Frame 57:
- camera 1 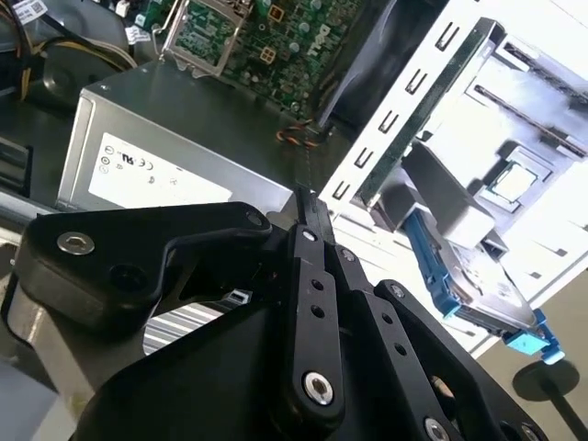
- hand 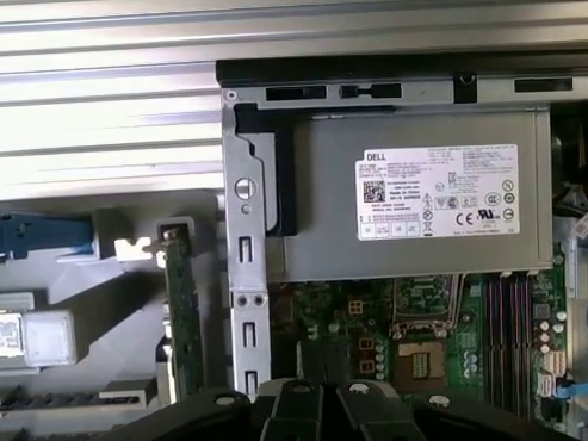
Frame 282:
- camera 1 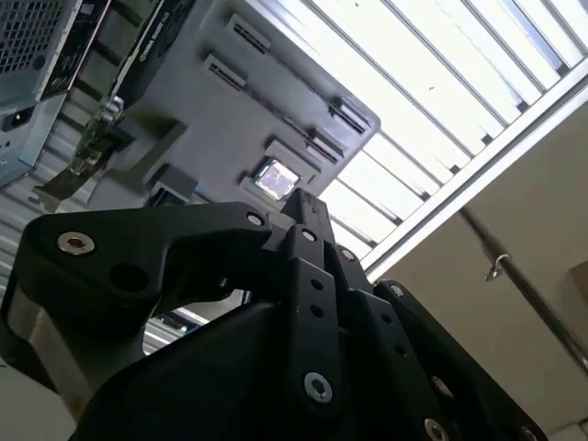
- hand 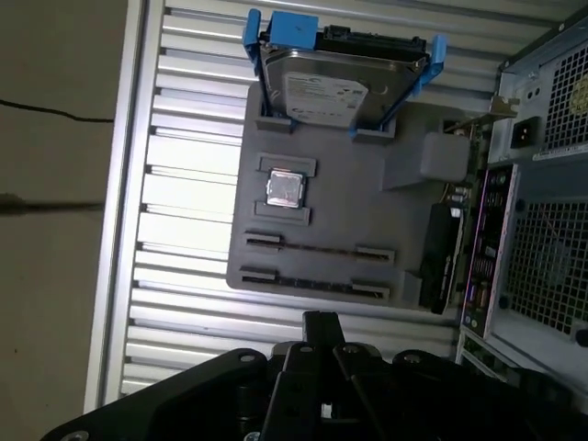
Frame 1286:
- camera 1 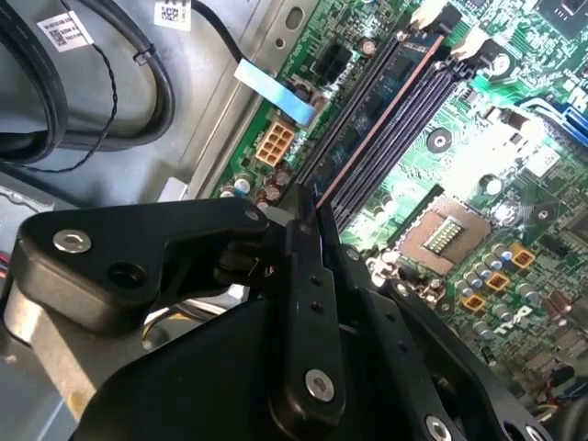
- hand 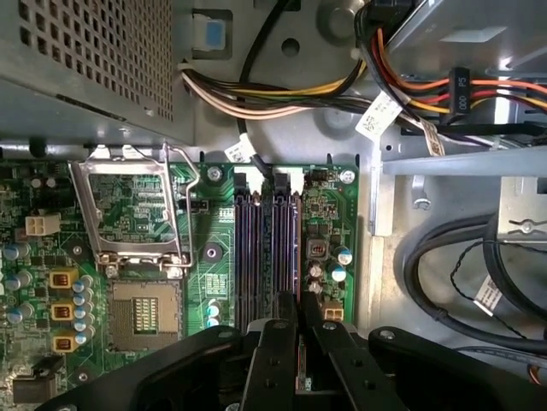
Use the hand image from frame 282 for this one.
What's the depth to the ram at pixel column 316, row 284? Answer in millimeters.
361 millimeters
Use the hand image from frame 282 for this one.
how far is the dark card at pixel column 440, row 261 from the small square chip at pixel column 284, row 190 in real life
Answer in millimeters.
153 millimeters
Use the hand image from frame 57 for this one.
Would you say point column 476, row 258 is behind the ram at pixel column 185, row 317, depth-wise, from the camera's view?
no
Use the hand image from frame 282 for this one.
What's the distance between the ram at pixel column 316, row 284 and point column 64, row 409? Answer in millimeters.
1279 millimeters
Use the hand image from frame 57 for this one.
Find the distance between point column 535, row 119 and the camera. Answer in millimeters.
225 millimeters
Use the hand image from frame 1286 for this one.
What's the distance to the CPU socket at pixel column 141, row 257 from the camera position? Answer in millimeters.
181 millimeters
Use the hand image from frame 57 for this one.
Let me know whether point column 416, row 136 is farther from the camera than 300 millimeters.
no
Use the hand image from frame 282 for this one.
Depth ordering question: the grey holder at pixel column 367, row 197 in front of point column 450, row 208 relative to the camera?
no
